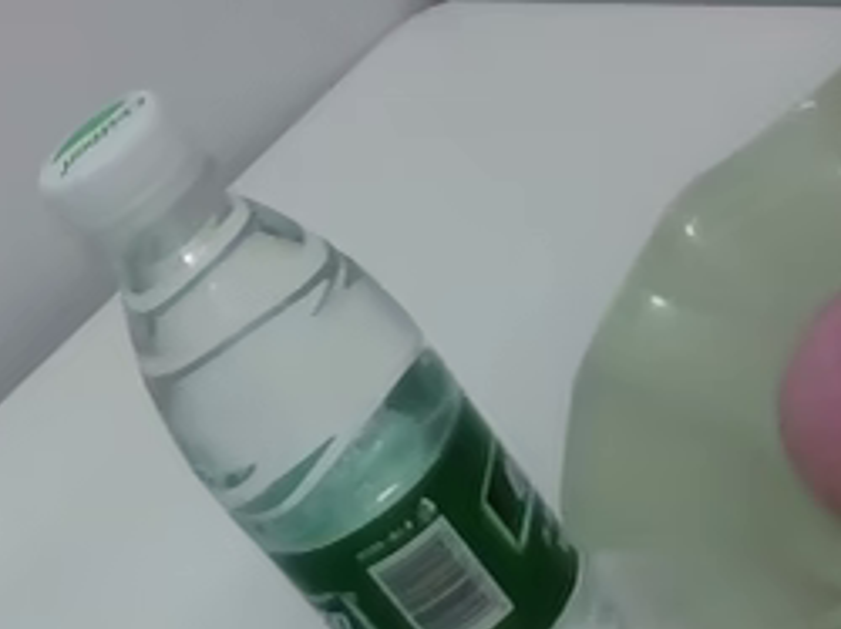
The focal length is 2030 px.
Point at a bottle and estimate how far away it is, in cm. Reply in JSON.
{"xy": [354, 516], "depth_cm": 44.6}
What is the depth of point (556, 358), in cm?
61.9
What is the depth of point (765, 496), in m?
0.47
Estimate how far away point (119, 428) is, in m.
0.77
